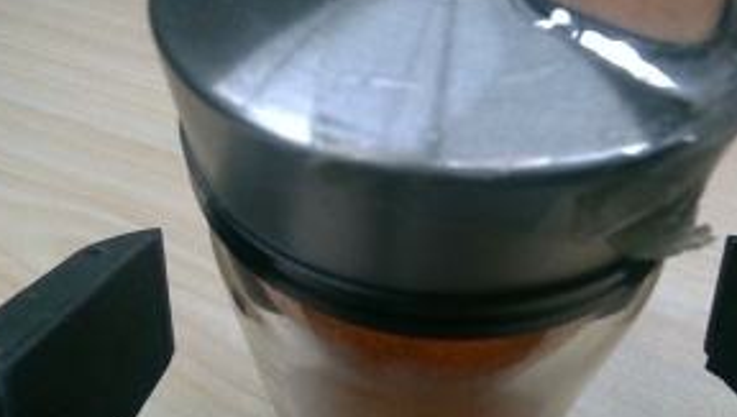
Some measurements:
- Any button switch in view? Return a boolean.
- false
